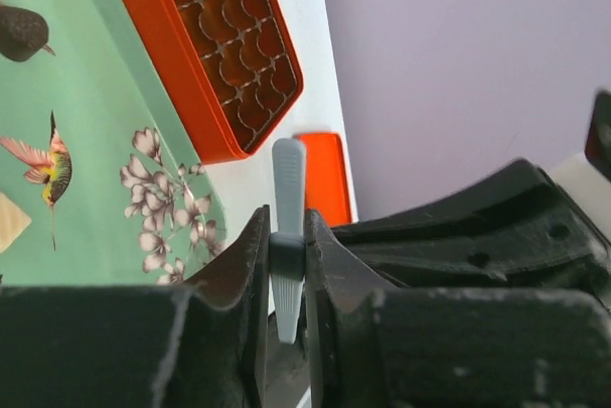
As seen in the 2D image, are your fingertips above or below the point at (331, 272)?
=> In the 2D image, the fingertips are above the point at (331, 272).
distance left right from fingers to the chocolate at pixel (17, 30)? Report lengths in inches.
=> I'd say 6.0 in to the left.
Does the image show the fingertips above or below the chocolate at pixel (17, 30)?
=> The fingertips appear below the chocolate at pixel (17, 30) in the image.
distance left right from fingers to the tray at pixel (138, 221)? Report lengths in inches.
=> I'd say 4.5 in to the left.
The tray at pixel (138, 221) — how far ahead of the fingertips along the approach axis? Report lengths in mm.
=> The tray at pixel (138, 221) is 77 mm ahead.
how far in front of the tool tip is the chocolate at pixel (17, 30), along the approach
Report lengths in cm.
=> Estimated 11.7 cm.
